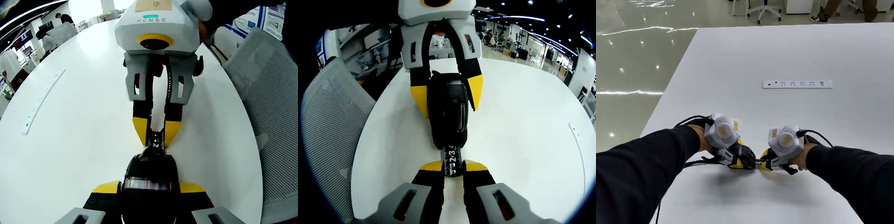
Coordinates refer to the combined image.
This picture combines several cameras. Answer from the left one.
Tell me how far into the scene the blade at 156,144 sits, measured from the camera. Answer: It's about 7in away.
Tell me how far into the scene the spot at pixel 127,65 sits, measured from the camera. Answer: It's about 6in away.
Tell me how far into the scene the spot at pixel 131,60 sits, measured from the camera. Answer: It's about 6in away.
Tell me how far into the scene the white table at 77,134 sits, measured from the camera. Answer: It's about 8in away.
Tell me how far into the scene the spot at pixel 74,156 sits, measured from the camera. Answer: It's about 7in away.
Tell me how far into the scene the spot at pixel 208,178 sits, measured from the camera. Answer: It's about 5in away.
